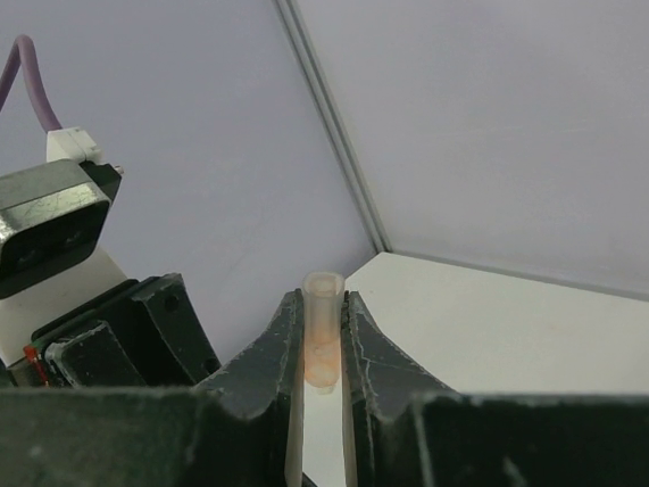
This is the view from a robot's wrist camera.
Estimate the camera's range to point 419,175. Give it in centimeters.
Around 87.7 cm

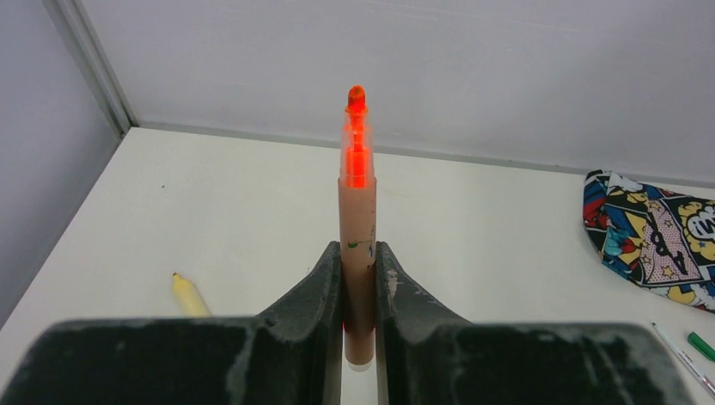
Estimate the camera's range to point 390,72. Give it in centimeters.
Around 56.6 cm

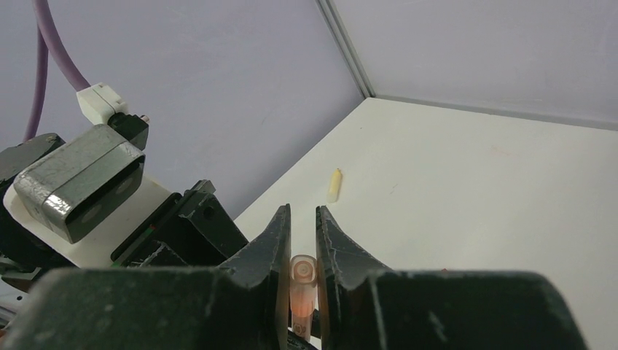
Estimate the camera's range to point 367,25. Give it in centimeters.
Around 77.3 cm

